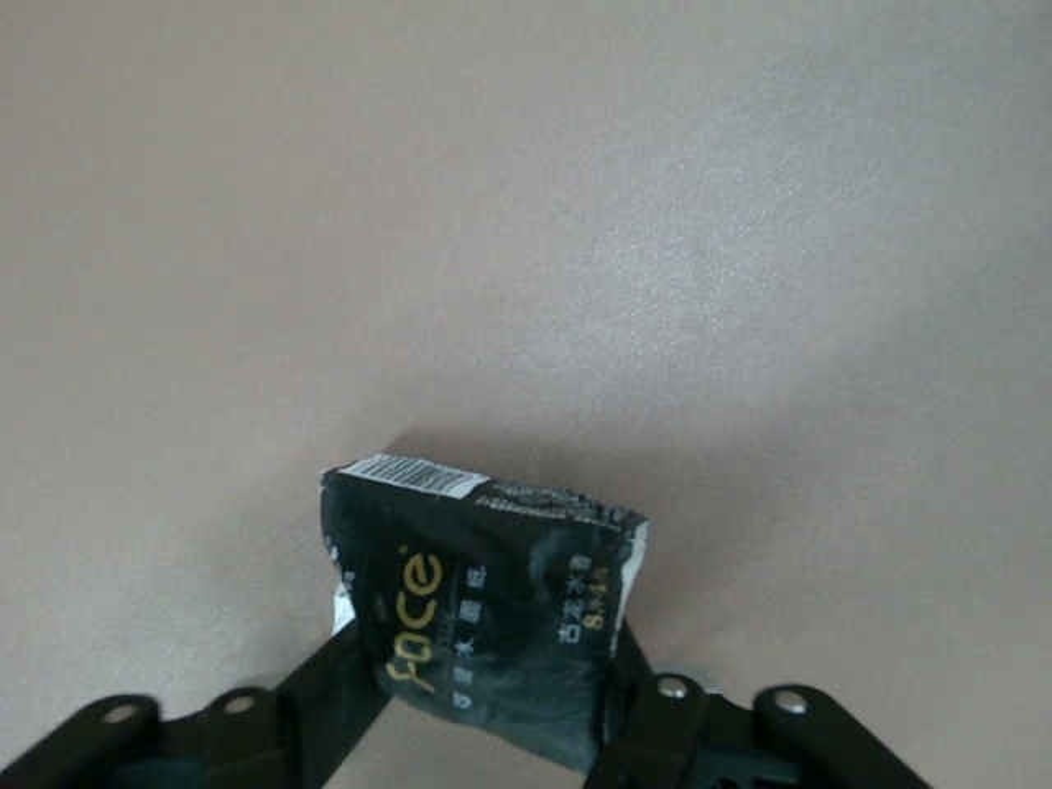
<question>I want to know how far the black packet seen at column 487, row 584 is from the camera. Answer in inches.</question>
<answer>It's about 4.5 inches away.</answer>
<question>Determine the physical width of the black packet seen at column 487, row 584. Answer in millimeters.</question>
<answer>About 54 millimeters.</answer>
